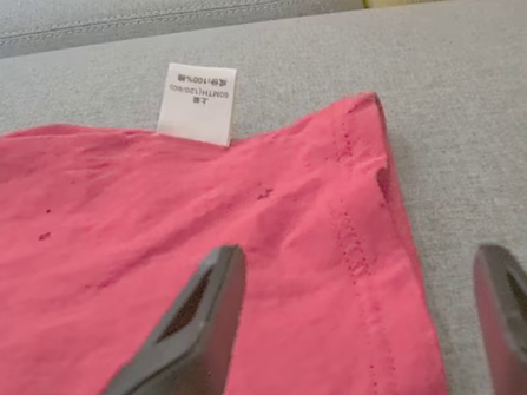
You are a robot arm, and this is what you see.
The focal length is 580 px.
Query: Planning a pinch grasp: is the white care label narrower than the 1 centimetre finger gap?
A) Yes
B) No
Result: B
